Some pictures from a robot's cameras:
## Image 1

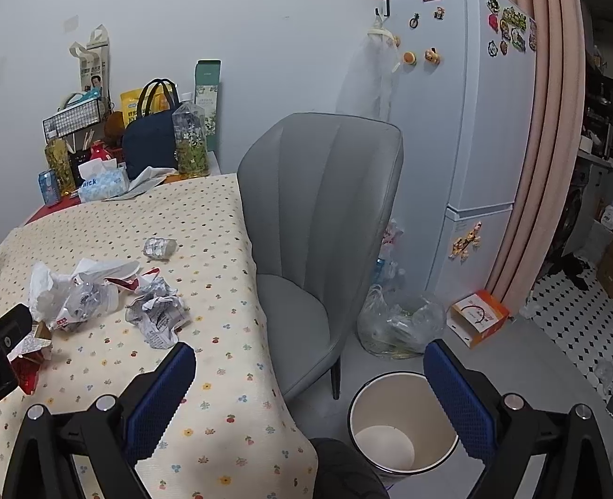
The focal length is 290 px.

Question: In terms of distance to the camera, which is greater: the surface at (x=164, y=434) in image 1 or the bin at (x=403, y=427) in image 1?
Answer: the bin at (x=403, y=427) in image 1

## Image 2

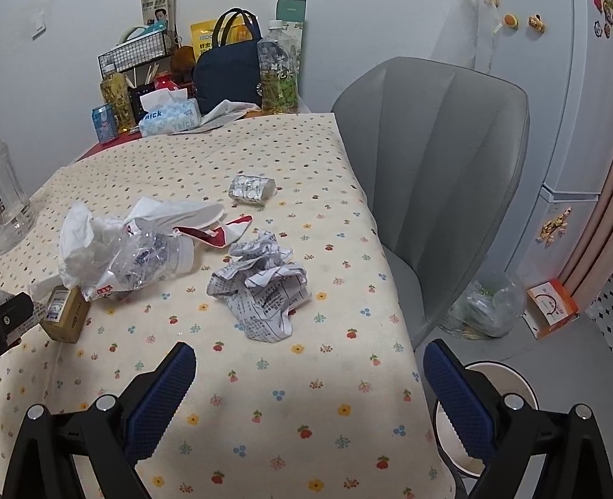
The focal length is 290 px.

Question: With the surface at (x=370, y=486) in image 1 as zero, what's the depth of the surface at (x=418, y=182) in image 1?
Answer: 801 mm

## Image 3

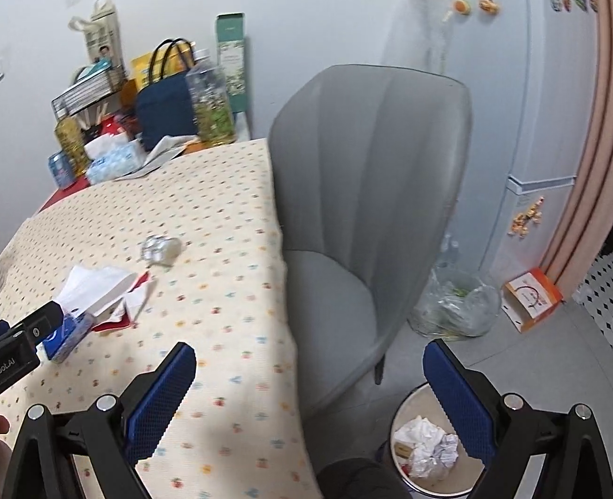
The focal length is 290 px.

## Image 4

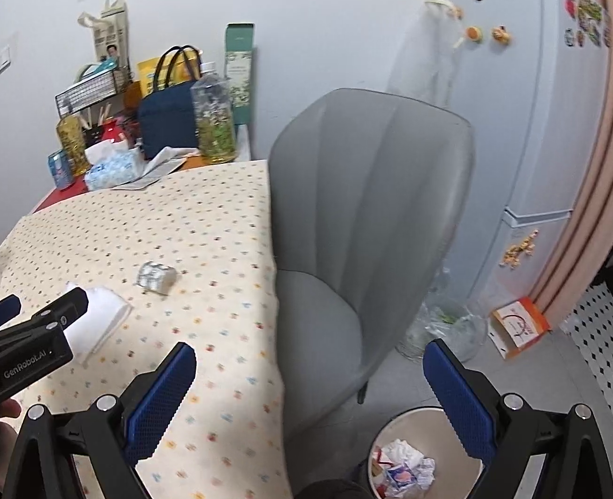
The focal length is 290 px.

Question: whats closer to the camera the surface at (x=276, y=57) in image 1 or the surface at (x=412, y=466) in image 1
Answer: the surface at (x=412, y=466) in image 1

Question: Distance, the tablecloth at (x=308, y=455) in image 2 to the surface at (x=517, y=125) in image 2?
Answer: 522 mm

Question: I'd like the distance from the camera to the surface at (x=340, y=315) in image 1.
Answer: 628 mm

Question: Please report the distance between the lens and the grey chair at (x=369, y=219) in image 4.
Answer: 577 mm

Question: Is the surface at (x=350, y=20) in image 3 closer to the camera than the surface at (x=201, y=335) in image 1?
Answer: no

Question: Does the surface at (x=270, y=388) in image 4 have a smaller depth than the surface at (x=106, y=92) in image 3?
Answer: yes

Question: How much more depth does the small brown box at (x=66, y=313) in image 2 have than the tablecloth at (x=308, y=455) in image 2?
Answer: 44 mm

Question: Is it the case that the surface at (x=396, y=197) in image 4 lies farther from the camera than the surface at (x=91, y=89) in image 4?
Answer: no

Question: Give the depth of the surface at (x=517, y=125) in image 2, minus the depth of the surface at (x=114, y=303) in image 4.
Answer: 75 mm

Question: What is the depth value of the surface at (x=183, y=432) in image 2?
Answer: 135 mm

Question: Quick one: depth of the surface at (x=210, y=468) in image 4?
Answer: 167 mm

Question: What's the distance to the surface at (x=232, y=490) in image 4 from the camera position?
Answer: 154 mm

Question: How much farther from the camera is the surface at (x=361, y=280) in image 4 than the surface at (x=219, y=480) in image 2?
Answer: 509 mm

